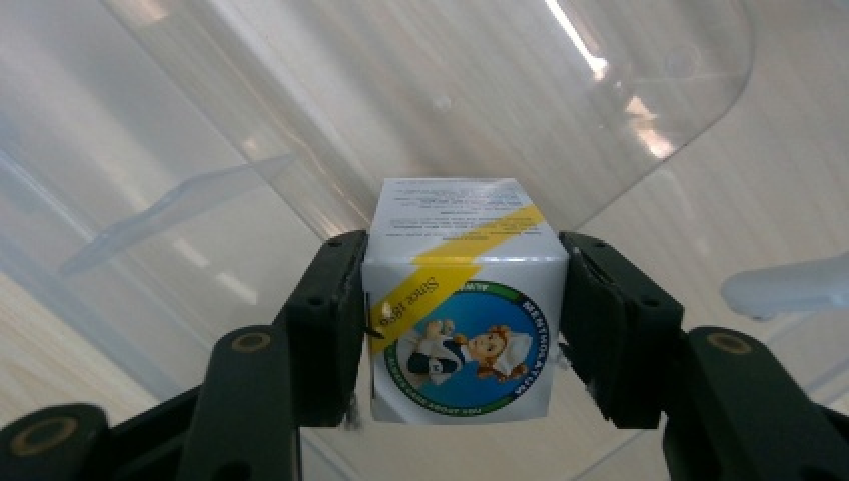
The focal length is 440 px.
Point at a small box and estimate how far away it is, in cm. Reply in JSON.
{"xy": [463, 265], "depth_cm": 8.7}
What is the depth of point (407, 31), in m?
0.153
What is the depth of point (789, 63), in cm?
16.2
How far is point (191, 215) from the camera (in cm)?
16.8
